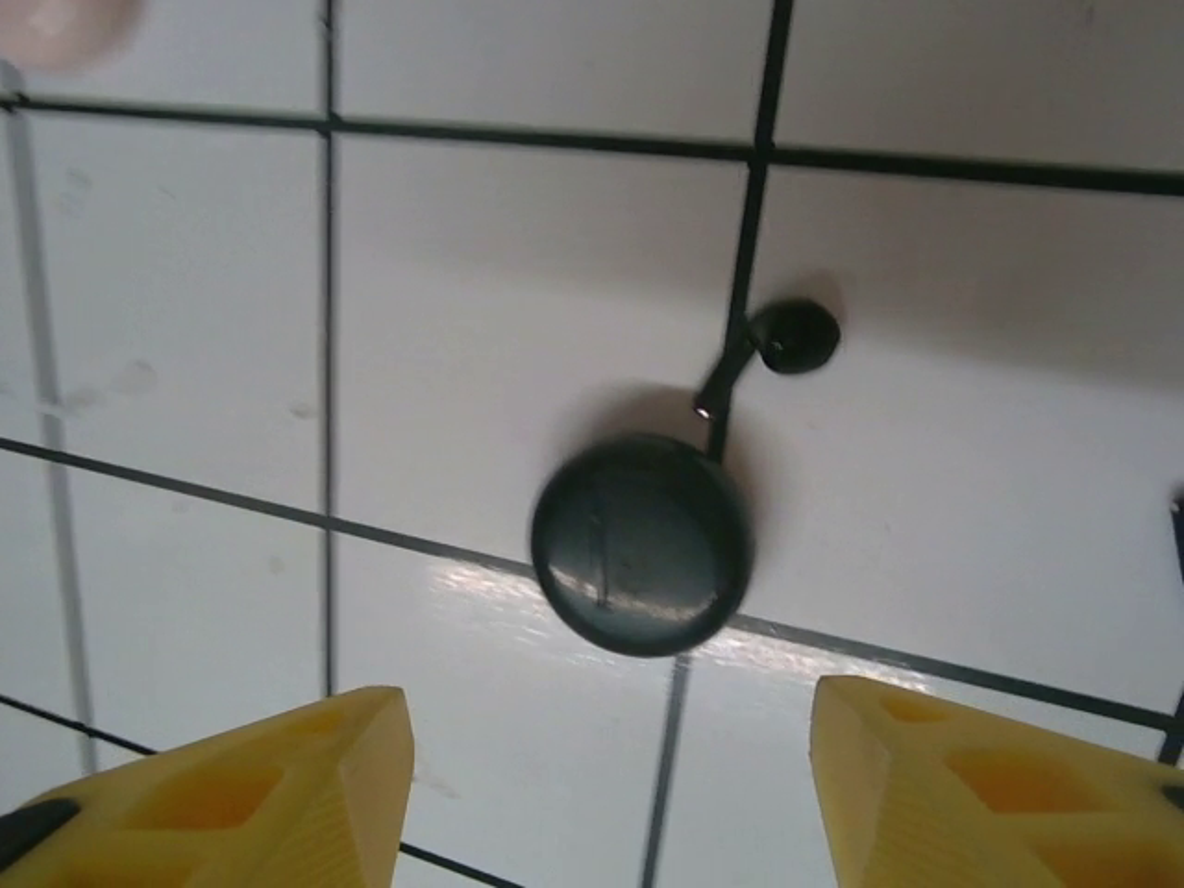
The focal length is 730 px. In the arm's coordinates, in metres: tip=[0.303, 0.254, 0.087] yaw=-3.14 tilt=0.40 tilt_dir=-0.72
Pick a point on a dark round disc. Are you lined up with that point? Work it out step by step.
Dark round disc: at (642, 541)
Spot straight below the gripper: (693, 561)
Error right in the image ~ -0.010 m
Error up in the image ~ 0.004 m
Image right, in the arm's axes = (cos(yaw), sin(yaw)) = (cos(-3.14), sin(-3.14)) = (-1.000, -0.002)
Image up, in the arm's axes = (-sin(yaw), cos(yaw)) = (0.002, -1.000)
Move = error right * image right + error up * image up = -0.010 * (-1.000, -0.002) + 0.004 * (0.002, -1.000) = (0.010, -0.004) m
Goal = tip + move = (0.303, 0.254) + (0.010, -0.004) = (0.313, 0.250) m
Distance to move = sqrt(0.010**2 + (-0.004)**2) = 0.011 m
Lined up (within 0.02 m)? 0.011 < 0.02, so yes
